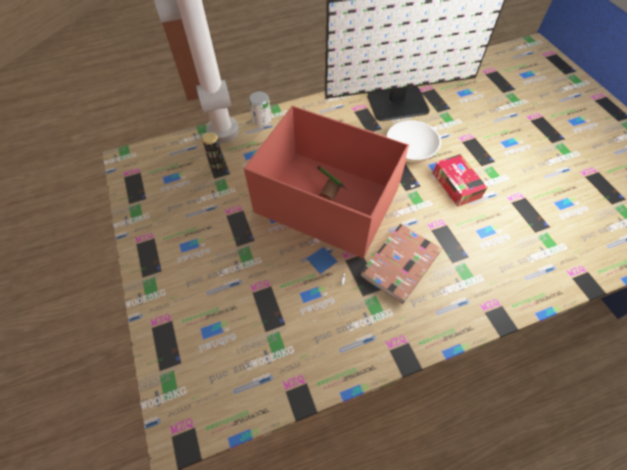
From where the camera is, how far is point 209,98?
139.4 cm

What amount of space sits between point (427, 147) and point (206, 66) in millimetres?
818

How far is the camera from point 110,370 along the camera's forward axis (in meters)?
1.877

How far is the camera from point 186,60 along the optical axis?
2.609 m

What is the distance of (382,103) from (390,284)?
80.2cm

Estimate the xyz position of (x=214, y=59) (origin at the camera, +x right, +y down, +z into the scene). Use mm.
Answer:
(-323, -573, 1335)

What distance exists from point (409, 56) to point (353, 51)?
0.216 m

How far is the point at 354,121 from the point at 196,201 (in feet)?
2.219

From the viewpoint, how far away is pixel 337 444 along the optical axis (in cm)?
171.6

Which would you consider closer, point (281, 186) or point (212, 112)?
point (281, 186)

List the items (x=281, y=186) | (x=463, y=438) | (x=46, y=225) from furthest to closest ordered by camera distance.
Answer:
(x=46, y=225)
(x=463, y=438)
(x=281, y=186)

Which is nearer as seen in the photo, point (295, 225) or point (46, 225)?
point (295, 225)

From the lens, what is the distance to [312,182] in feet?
4.738

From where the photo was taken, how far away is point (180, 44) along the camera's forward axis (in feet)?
8.251

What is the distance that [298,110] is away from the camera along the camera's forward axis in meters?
1.335

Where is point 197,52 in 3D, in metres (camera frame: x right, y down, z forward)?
(-0.366, -0.577, 1.294)

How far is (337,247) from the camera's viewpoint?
1305 millimetres
